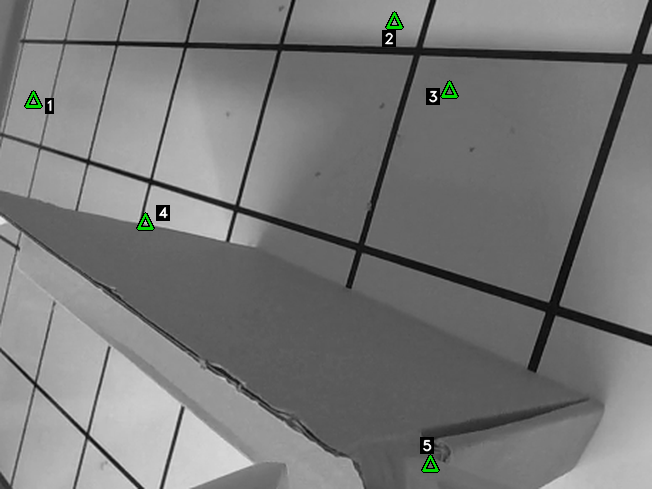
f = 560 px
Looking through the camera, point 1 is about 57 centimetres away.
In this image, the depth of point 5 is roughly 8 centimetres.
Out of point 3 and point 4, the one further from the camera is point 4.
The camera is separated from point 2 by 29 centimetres.
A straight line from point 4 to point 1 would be 26 centimetres long.
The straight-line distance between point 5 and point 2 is 26 centimetres.
